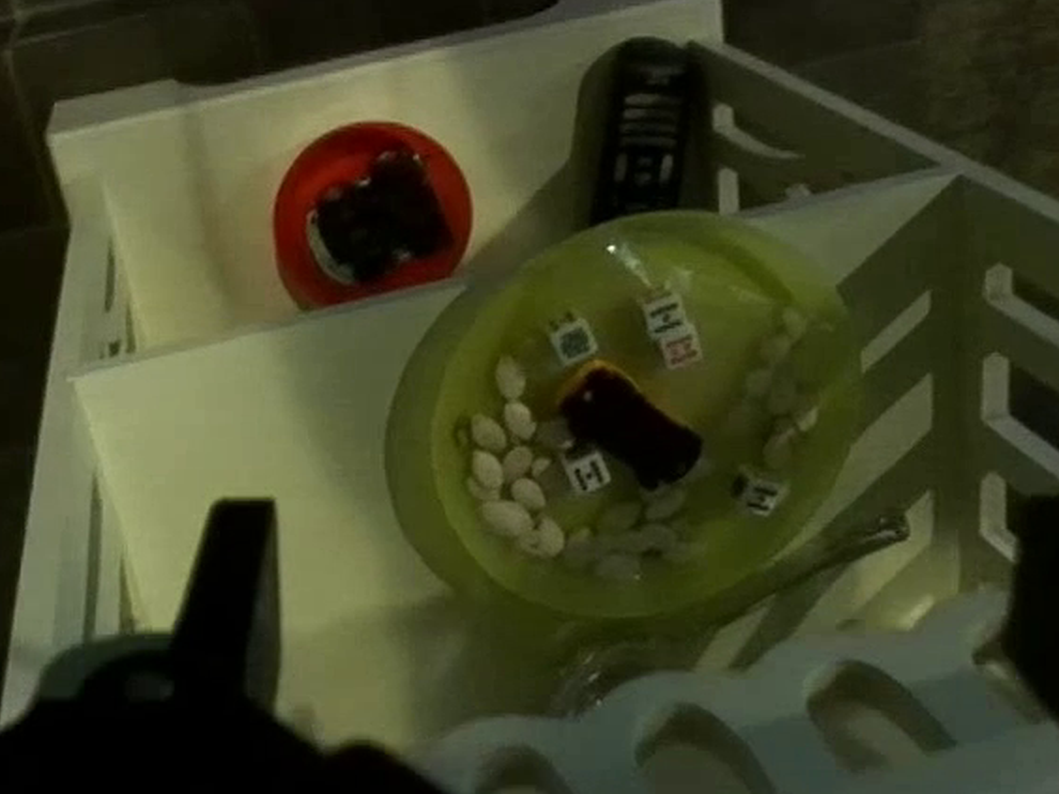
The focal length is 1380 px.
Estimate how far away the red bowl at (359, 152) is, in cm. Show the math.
True size ≈ 11.8 cm
Edges: (273, 230), (467, 186)
Apparent size = √((467 - 273)² + (230 - 186)²) = 199 px
Depth = focal length × true size / apparent size = 1380 × 11.8 / 199 = 81.8 cm
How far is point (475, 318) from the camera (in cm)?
54.8
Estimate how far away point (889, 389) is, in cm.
60.1
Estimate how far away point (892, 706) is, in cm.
29.5
